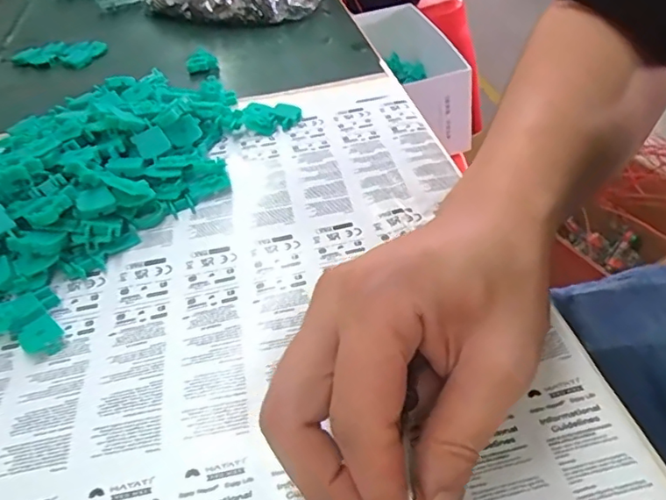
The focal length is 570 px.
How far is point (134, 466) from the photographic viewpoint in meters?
0.227

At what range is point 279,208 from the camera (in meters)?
0.343

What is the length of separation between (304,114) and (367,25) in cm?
51.0

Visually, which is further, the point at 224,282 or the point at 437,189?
the point at 437,189

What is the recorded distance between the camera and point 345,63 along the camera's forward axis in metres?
0.494

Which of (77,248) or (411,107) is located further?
(411,107)

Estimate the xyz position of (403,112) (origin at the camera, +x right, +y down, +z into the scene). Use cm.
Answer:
(5.1, -10.0, 41.3)

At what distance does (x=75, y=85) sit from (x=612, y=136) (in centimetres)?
46.6

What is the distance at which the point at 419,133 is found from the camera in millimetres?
392

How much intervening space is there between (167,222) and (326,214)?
0.095 m

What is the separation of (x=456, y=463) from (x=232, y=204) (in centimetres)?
21.7

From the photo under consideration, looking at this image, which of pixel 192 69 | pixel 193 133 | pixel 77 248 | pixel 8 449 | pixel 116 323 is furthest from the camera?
pixel 192 69

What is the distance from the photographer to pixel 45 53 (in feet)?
1.807

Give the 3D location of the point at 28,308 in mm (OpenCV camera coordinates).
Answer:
(-148, 28, 287)

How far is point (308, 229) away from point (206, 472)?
14.6 centimetres

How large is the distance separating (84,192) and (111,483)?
16.8 centimetres

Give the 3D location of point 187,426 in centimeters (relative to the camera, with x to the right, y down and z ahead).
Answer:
(-5.9, 7.2, 23.7)

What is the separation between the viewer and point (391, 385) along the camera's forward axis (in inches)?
6.80

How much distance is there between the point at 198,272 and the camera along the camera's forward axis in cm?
31.0

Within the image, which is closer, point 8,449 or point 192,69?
point 8,449

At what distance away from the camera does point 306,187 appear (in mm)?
357

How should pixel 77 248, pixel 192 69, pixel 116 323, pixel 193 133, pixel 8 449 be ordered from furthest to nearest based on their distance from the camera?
pixel 192 69 → pixel 193 133 → pixel 77 248 → pixel 116 323 → pixel 8 449

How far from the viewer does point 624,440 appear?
0.212 metres
